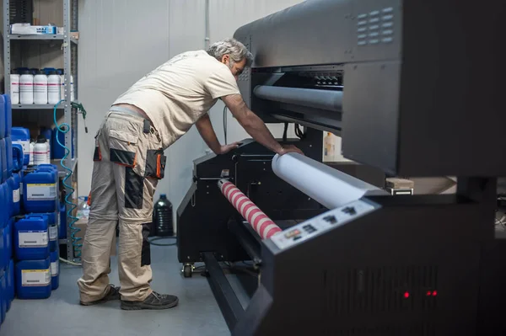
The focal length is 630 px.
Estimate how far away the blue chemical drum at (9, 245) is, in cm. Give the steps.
Edges: (8, 220), (7, 265)
Actual span ≈ 23.8 cm
Apparent span = √((8 - 7)² + (265 - 220)²) = 45 px
Distance = focal length × actual span / apparent span = 630 × 23.8 / 45 = 333.2 cm
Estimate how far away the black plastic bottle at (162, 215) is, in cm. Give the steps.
Edges: (162, 193), (162, 236)
Actual span ≈ 33.3 cm
Apparent span = 236 - 193 = 43 px
Distance = focal length × actual span / apparent span = 630 × 33.3 / 43 = 487.9 cm
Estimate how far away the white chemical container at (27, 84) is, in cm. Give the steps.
Edges: (26, 69), (26, 104)
Actual span ≈ 22.4 cm
Apparent span = 104 - 69 = 35 px
Distance = focal length × actual span / apparent span = 630 × 22.4 / 35 = 403.2 cm
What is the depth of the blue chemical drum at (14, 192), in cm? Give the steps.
Edges: (12, 173), (18, 214)
Actual span ≈ 23.1 cm
Apparent span = √((18 - 12)² + (214 - 173)²) = 41 px
Distance = focal length × actual span / apparent span = 630 × 23.1 / 41 = 355.0 cm
